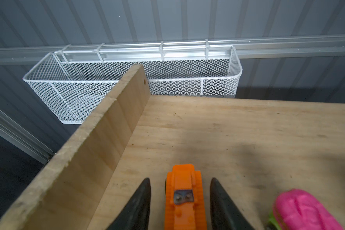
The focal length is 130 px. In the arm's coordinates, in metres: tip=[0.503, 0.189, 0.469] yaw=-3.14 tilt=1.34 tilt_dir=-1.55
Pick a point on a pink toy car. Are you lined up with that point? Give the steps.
Pink toy car: pixel (300, 208)
Going straight down, the gripper lands at: (179, 184)
Gap right in the picture ≈ 0.071 m
Gap up in the picture ≈ -0.017 m
Picture right, in the arm's axes = (cos(yaw), sin(yaw)) = (cos(-3.14), sin(-3.14)) = (-1.000, -0.002)
Picture up, in the arm's axes = (-sin(yaw), cos(yaw)) = (0.002, -1.000)
Move = gap right × picture right + gap up × picture up = 0.071 × (-1.000, -0.002) + (-0.017) × (0.002, -1.000) = (-0.071, 0.017) m
Target = tip + move = (0.503, 0.189) + (-0.071, 0.017) = (0.432, 0.206) m
Length of the move = √((-0.071)² + 0.017²) = 0.073 m
Lined up (within 0.02 m)? 0.073 ≥ 0.02, so no
